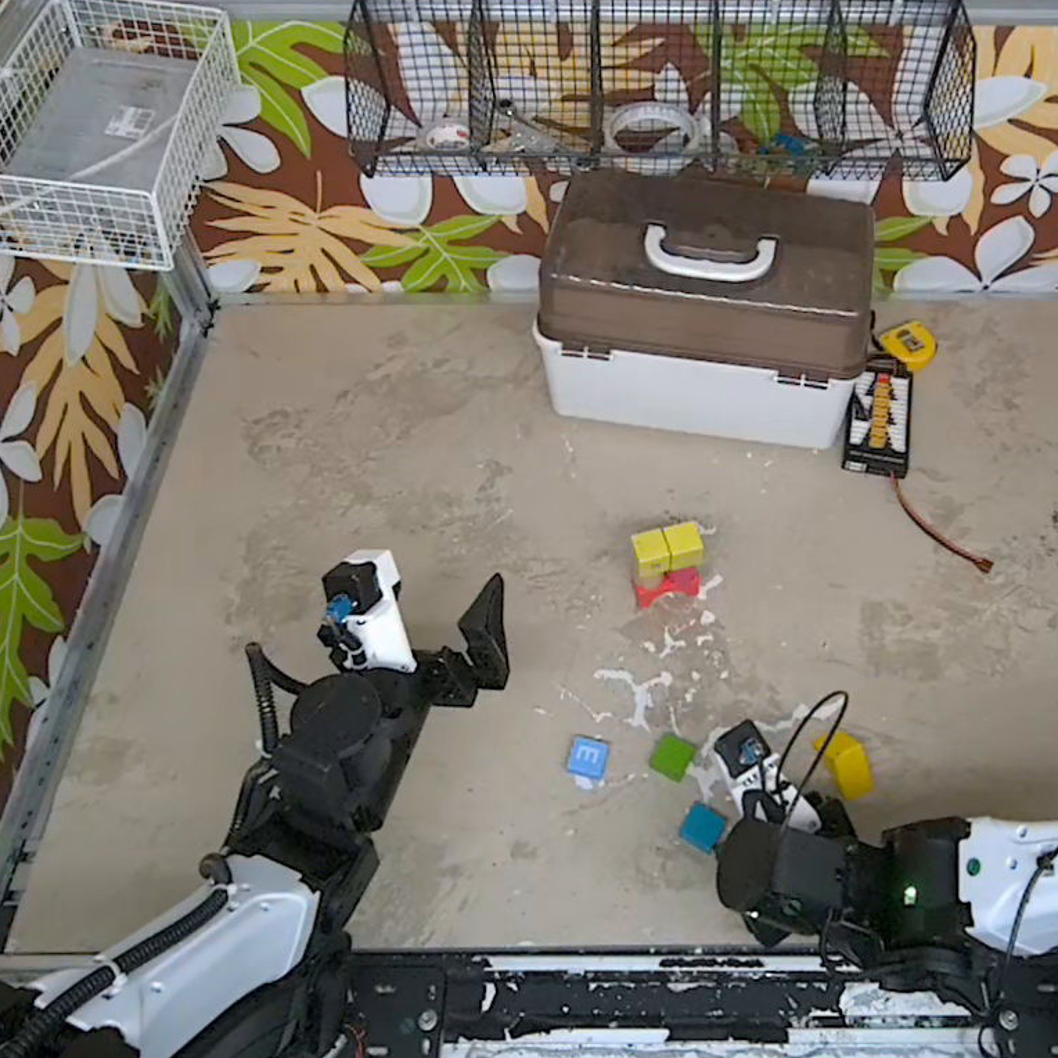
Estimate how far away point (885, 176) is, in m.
1.12
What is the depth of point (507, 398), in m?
1.14
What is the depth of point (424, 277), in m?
1.25
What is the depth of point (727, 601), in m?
0.98
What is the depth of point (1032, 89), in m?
1.05
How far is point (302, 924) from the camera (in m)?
0.61
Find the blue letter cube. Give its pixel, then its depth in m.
(587, 754), 0.870 m
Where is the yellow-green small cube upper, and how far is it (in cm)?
(684, 543), 91.9 cm
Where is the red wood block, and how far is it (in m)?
(673, 580), 0.955 m
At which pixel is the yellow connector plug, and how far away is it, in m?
(910, 342), 1.161 m
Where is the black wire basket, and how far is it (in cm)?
(482, 61), 98.3 cm
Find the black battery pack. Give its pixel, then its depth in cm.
(875, 414), 109.5 cm
